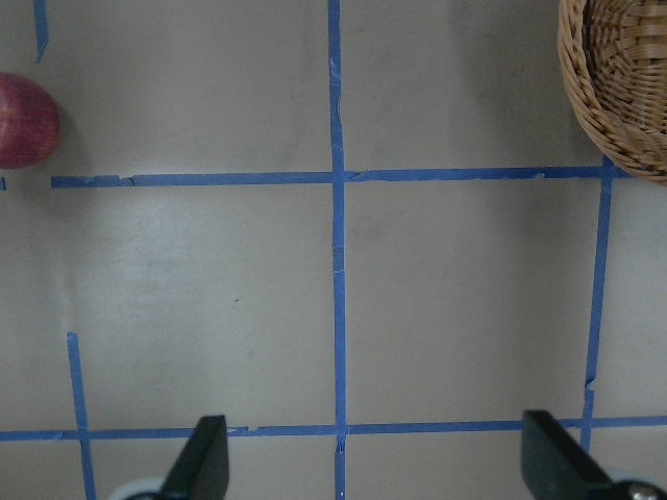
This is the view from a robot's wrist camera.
Operator: Hey, if someone wanted to slide the red apple so it lines up with the gripper, would they push it right or left in the photo?
A. left B. right
Robot: B
Operator: gripper stays still: does the wicker basket at pixel (612,41) need to go right to line up with it?
A. No B. Yes
Robot: A
Operator: Which vertical image direction gets the gripper out of the way of the red apple?
A. down B. up
Robot: A
